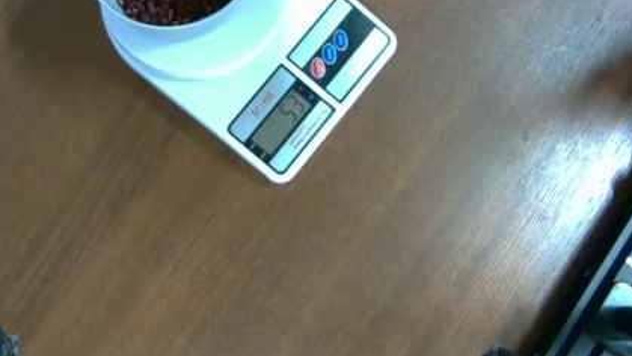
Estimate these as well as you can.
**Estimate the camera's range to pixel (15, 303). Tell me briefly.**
348 millimeters.

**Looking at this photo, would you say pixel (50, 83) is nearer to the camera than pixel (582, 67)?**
Yes.

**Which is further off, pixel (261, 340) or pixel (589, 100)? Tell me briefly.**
The farther one is pixel (589, 100).

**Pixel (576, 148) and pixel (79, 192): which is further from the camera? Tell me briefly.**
That's pixel (576, 148).

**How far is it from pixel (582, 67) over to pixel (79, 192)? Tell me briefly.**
That's roughly 424 millimeters.

